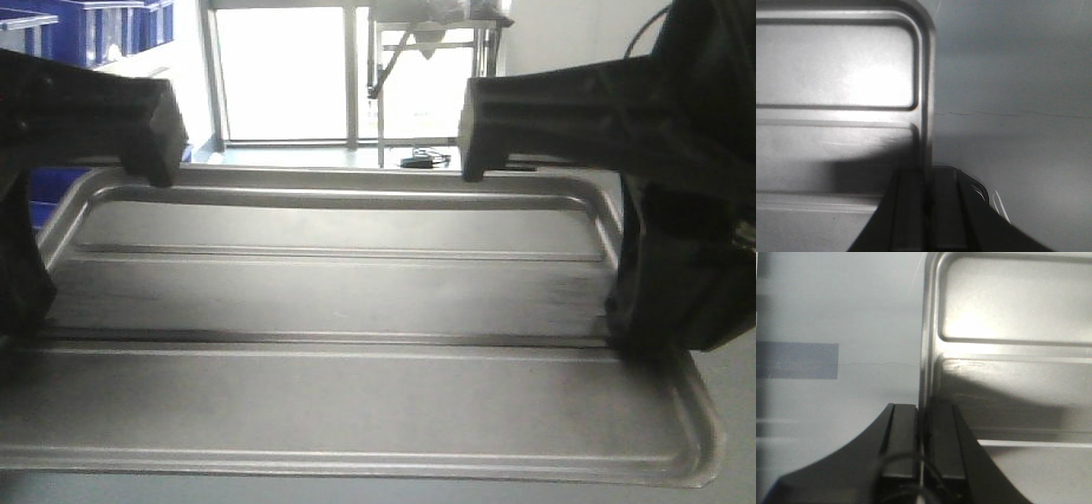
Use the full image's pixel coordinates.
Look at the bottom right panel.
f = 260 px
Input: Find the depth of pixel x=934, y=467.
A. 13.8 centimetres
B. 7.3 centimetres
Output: B. 7.3 centimetres
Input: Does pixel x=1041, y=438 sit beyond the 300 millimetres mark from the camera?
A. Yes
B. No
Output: B. No
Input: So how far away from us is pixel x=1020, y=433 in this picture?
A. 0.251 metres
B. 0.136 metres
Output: B. 0.136 metres
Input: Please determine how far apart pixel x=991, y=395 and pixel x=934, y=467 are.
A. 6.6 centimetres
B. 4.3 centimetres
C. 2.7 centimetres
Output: A. 6.6 centimetres
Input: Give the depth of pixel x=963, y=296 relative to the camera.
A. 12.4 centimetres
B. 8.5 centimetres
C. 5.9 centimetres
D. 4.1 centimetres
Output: A. 12.4 centimetres
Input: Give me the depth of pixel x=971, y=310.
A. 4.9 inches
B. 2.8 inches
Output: A. 4.9 inches
